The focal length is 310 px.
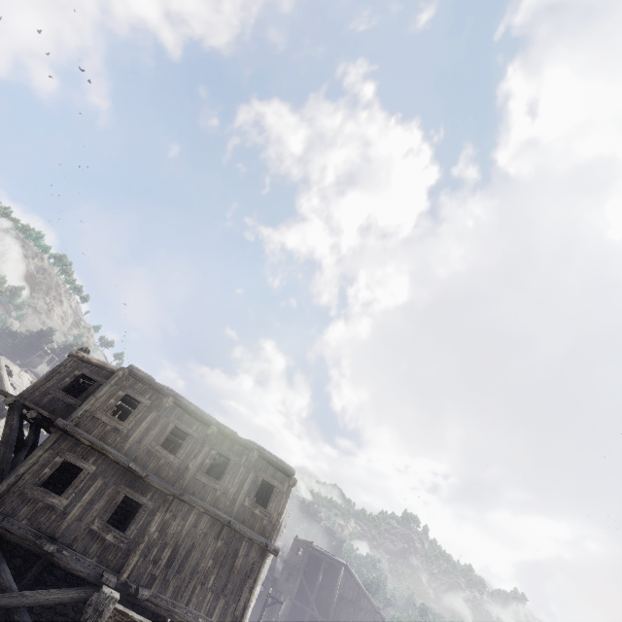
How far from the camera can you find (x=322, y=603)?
3750 cm

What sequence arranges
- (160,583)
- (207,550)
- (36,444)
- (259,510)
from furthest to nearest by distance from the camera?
(36,444)
(259,510)
(207,550)
(160,583)

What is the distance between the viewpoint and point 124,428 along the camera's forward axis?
11.9m

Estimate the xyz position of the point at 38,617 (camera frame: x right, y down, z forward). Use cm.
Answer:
(-901, 1013, 1027)

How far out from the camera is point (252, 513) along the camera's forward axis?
12.9m

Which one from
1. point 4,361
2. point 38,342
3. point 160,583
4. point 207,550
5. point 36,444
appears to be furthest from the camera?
point 38,342

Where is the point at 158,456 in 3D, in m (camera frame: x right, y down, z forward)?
(-5.91, 5.65, 12.09)

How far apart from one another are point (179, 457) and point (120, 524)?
24.8 feet

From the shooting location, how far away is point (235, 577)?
11.7 m

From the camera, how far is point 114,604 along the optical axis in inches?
177

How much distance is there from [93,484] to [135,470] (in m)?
1.30

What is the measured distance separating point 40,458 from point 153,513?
4.20 meters

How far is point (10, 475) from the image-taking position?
32.2ft

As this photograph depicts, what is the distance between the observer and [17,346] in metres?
72.8

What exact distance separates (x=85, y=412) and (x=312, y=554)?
3953 cm

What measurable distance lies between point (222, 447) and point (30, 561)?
22.9ft

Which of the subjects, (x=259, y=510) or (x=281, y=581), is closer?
(x=259, y=510)

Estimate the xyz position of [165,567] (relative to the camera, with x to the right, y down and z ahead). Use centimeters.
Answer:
(-504, 889, 1080)

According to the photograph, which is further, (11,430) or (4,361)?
(4,361)

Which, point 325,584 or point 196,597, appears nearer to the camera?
point 196,597

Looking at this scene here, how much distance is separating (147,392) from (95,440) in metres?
2.35

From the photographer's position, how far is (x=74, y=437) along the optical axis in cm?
1100

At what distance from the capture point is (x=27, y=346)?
248 feet
